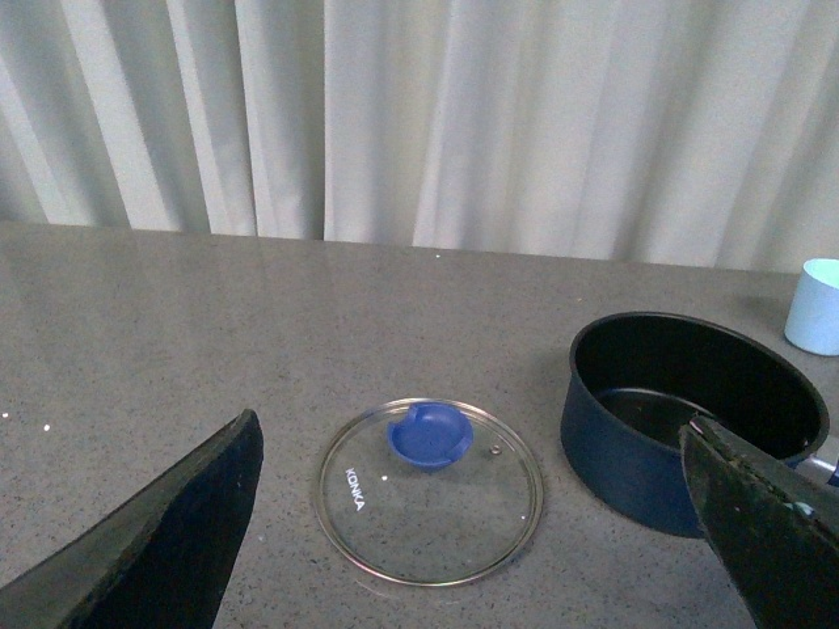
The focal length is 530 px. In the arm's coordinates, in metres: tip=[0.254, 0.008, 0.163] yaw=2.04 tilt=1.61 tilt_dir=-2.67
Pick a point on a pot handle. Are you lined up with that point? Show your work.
Pot handle: pixel (819, 465)
Going straight down, the gripper lands: below the image
Offset right in the image ≈ 0.251 m
Offset up in the image ≈ 0.169 m
Image right, in the arm's axes = (cos(yaw), sin(yaw)) = (cos(2.04), sin(2.04)) = (-0.452, 0.892)
Image up, in the arm's axes = (-sin(yaw), cos(yaw)) = (-0.892, -0.452)
Move = offset right · image right + offset up · image up = 0.251 · (-0.452, 0.892) + 0.169 · (-0.892, -0.452) = (-0.264, 0.148) m
New position = tip + move = (0.254, 0.008) + (-0.264, 0.148) = (-0.010, 0.156) m
Distance to move = √((-0.264)² + 0.148²) = 0.303 m
Lined up (within 0.02 m)? 0.303 ≥ 0.02, so no
